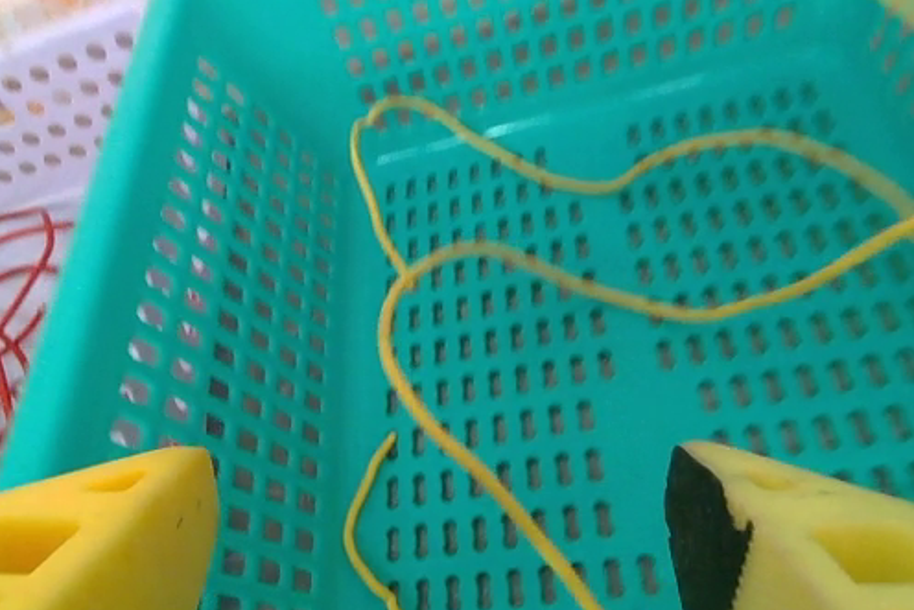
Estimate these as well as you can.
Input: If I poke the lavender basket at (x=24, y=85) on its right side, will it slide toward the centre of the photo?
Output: no
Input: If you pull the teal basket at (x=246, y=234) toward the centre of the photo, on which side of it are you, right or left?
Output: right
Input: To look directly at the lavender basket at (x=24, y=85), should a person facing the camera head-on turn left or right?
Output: right
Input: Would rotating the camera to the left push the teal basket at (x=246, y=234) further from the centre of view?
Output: no
